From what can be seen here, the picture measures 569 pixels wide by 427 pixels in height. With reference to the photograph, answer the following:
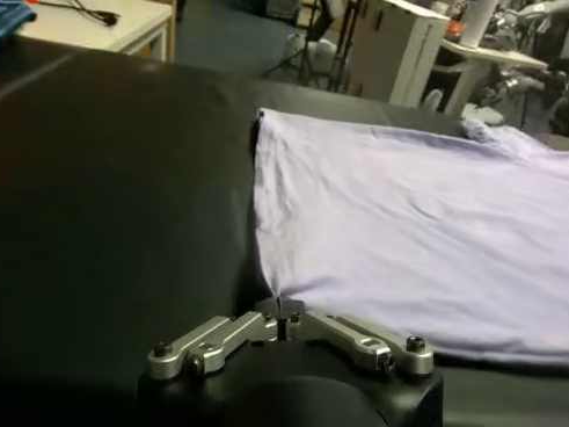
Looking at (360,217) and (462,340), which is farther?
(360,217)

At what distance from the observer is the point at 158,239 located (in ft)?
0.964

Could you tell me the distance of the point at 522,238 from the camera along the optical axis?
387 mm

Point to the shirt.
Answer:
[436, 222]

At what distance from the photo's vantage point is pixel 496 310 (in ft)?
0.973

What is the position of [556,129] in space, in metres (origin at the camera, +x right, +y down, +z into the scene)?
(1.523, -0.470, 2.210)

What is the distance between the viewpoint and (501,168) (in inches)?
20.88

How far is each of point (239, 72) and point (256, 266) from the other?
3.339m

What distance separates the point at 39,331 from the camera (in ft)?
0.693

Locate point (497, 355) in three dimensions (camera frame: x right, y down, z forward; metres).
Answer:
(0.148, 0.099, 0.272)

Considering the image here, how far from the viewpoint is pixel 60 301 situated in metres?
0.230

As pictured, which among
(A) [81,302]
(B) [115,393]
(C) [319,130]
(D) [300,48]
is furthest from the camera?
(D) [300,48]

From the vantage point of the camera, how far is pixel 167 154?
1.318ft

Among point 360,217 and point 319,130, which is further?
point 319,130

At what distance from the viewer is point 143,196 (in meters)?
0.334

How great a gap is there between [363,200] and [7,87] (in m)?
0.455

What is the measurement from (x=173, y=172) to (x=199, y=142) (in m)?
0.078

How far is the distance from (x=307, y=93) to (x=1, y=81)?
0.445 metres
